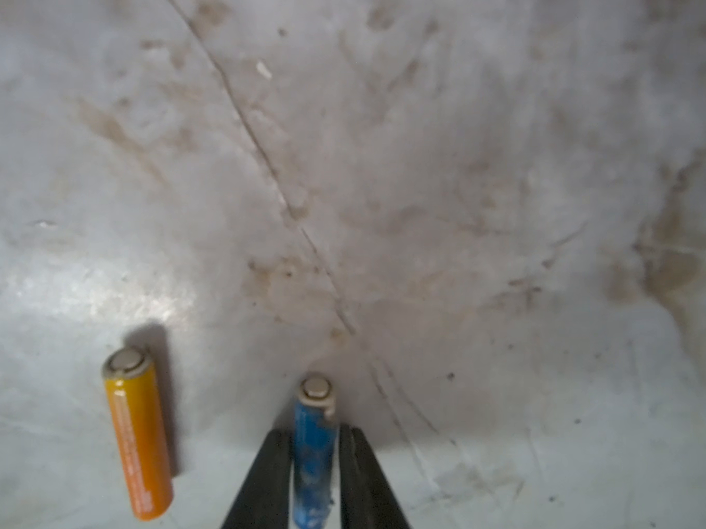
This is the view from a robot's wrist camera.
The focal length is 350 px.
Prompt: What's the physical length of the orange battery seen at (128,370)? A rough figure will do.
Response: 43 mm.

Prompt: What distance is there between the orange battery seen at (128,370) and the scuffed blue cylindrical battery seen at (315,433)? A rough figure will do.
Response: 45 mm.

